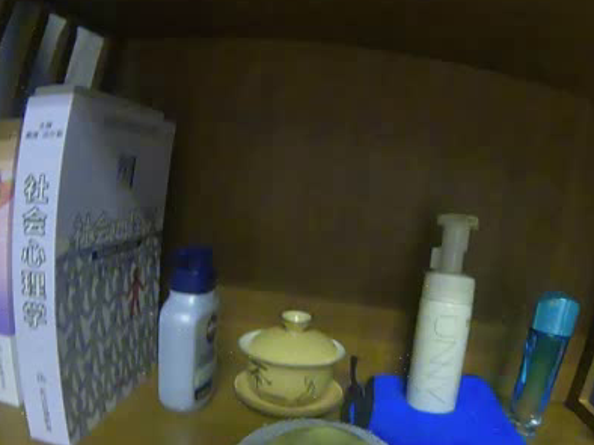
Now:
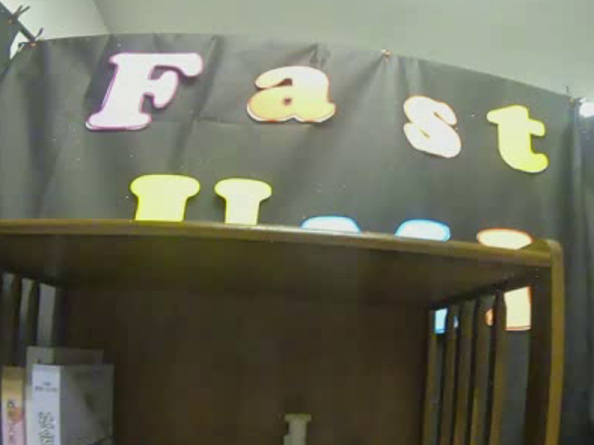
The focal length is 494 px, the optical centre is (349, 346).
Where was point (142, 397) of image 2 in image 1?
[213, 185]
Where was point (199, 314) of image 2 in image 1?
[316, 70]
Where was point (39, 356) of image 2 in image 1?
[48, 93]
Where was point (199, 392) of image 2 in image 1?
[303, 181]
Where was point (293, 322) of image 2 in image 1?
[457, 94]
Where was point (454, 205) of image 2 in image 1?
out of view
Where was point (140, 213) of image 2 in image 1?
out of view
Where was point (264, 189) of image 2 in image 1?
out of view
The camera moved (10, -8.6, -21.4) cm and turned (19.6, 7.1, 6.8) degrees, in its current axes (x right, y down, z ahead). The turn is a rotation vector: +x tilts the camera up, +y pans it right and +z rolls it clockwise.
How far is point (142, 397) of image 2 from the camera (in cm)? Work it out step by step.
Same point in image 1: (213, 185)
Lens distortion: too large to triangulate
Depth by eye ≈ 64.9 cm
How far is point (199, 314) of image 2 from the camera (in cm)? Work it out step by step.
Same point in image 1: (316, 70)
Lens distortion: too large to triangulate
Depth by eye ≈ 66.5 cm
